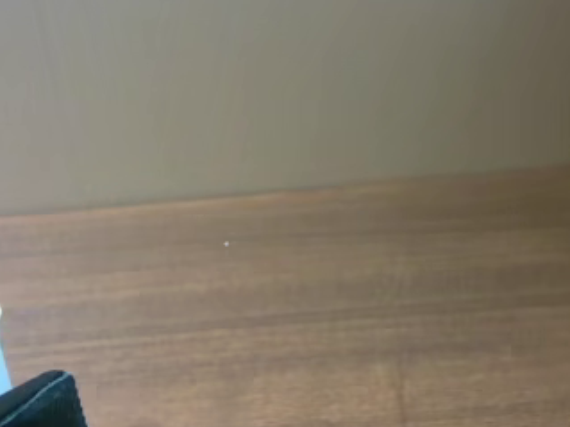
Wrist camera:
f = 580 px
By what amount is the surface at column 27, row 122 deeper than the surface at column 467, row 281?
=> roughly 16.8 centimeters
Checking: how far is the surface at column 506, row 158 from the surface at column 27, row 122?
=> roughly 50.6 centimeters
How far back from the lens is the surface at column 65, row 149?
=> roughly 62.9 centimeters
Can you see whether the surface at column 63, row 326 or the surface at column 506, row 158 is farther from the camera?
=> the surface at column 506, row 158
